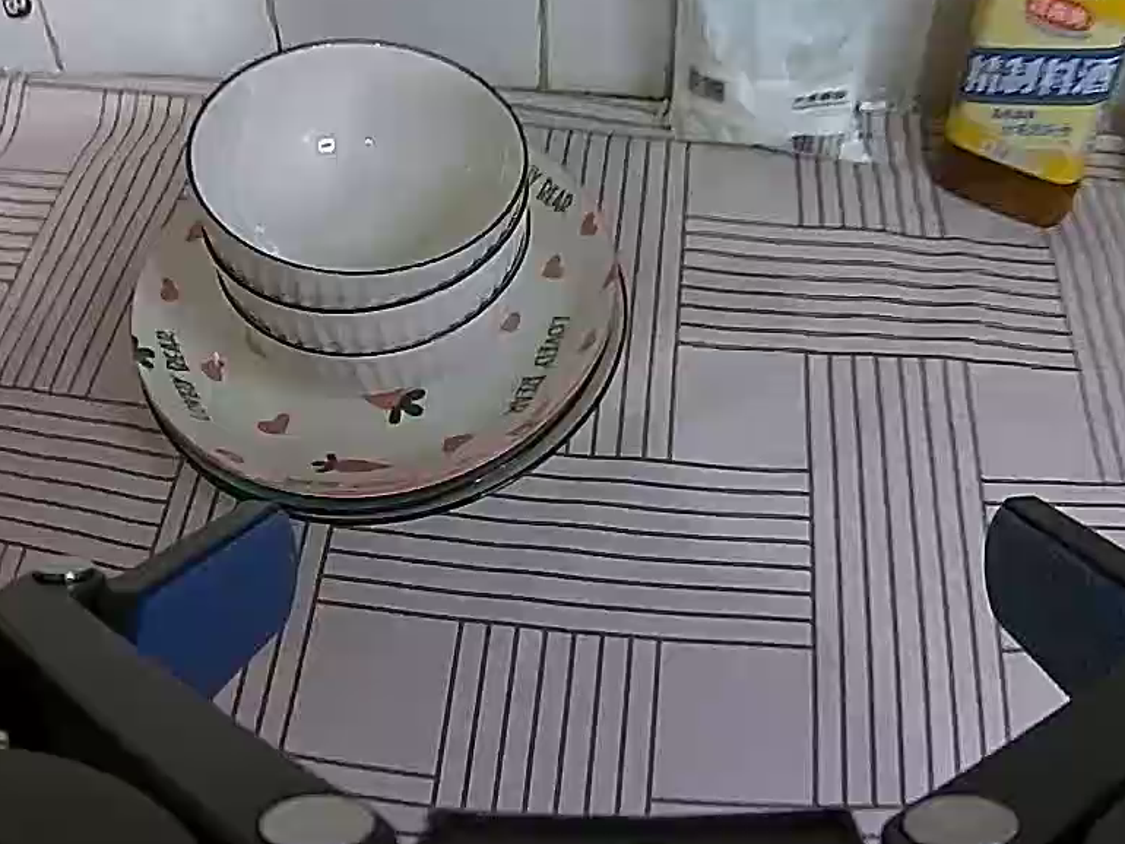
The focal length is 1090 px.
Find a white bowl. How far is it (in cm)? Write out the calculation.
Location: (355, 173)
Endpoints: (189, 175), (526, 175)
Apparent size = 526 - 189 = 337 px
True size ~ 11.7 cm
Depth = focal length * true size / apparent size = 1090 * 11.7 / 337 = 37.8 cm
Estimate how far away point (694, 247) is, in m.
0.512
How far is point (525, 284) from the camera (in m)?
0.460
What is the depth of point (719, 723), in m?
0.357
